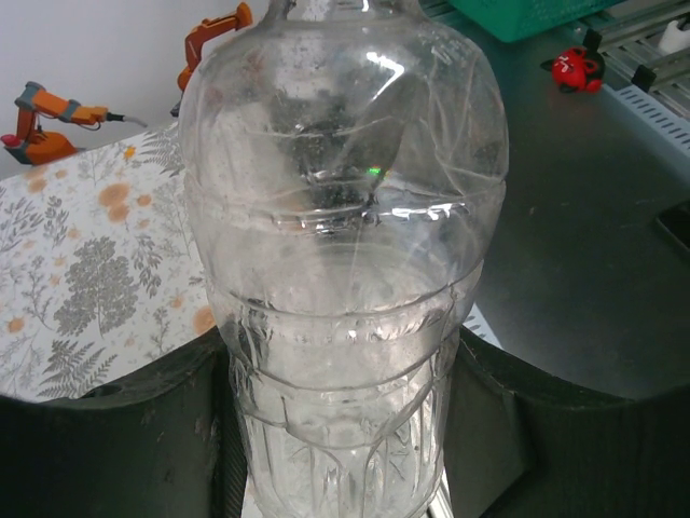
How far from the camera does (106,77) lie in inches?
26.48

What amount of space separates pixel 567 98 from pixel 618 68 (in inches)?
4.20

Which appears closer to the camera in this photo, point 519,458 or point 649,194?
point 519,458

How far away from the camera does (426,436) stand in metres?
0.11

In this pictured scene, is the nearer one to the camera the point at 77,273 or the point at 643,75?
the point at 77,273

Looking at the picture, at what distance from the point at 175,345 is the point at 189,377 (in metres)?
0.42

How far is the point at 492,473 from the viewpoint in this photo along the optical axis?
0.08m

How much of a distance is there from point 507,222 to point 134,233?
0.48m

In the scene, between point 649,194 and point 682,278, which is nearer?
point 682,278

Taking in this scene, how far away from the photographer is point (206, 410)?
8.6 cm

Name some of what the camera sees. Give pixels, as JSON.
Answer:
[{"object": "colourless bottle", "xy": [345, 270]}]

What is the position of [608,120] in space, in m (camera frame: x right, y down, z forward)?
(0.364, -0.190, 0.569)

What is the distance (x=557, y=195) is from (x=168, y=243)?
19.54 inches

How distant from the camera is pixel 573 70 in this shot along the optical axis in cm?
59.0

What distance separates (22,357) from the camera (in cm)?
48.7

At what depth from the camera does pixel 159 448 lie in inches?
2.55

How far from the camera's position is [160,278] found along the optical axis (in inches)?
20.60

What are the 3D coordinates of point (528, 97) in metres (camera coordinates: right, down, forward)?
(0.275, -0.237, 0.612)
